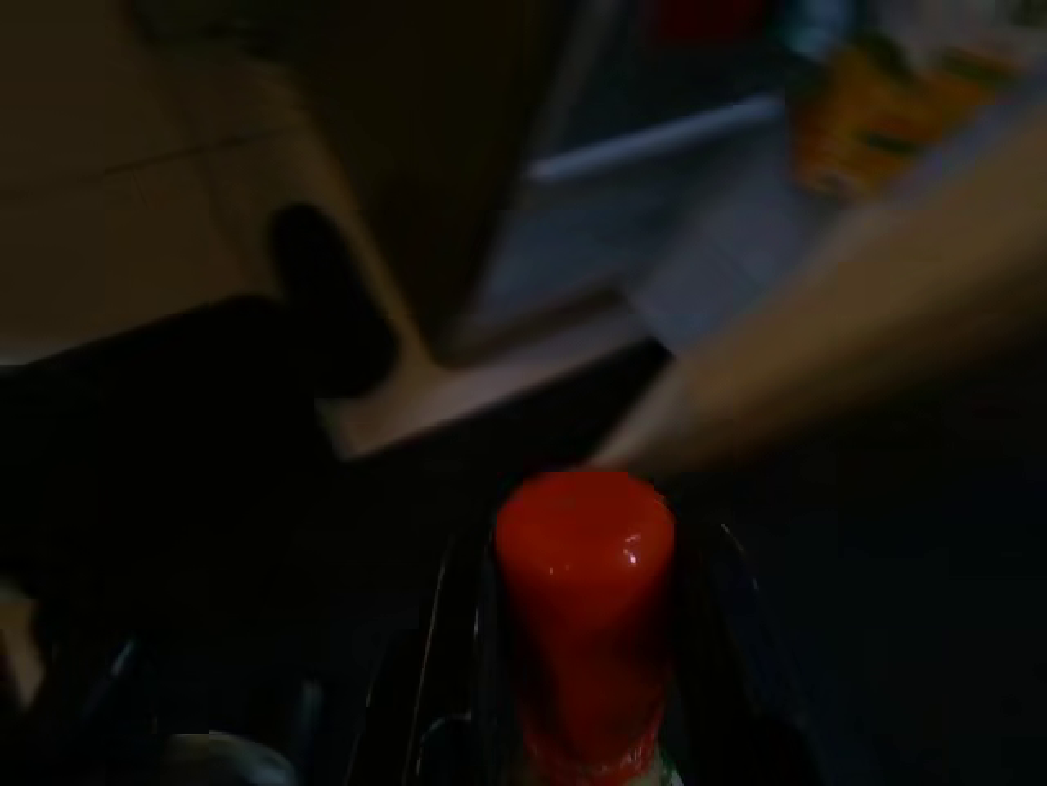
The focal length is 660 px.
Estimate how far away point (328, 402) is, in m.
0.672
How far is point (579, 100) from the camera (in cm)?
39.6
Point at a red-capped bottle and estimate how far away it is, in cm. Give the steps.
Pixel: (583, 539)
Edges: (514, 627), (666, 627)
Size in the image = 666 - 514 = 152 px
True size ≈ 2.0 cm
Distance from the camera = focal length * true size / size in the image = 660 * 2.0 / 152 = 8.7 cm
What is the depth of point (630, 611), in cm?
8.4
